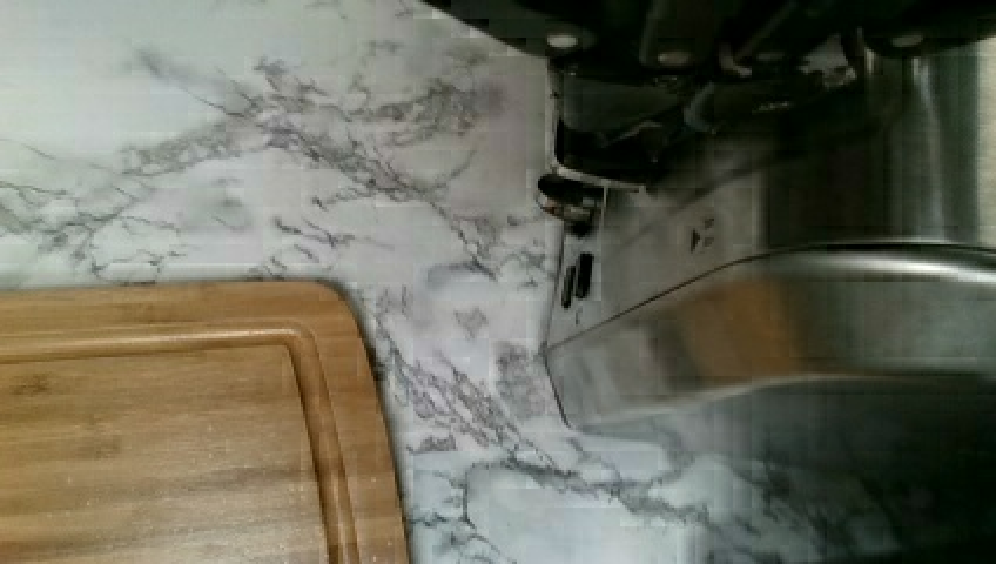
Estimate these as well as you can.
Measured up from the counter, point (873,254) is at 18 cm.
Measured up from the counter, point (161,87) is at 0 cm.
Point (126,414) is 2 cm above the counter.
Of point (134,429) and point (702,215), point (134,429) is lower.
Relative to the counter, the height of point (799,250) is 17 cm.
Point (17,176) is 0 cm above the counter.
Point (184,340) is 2 cm above the counter.
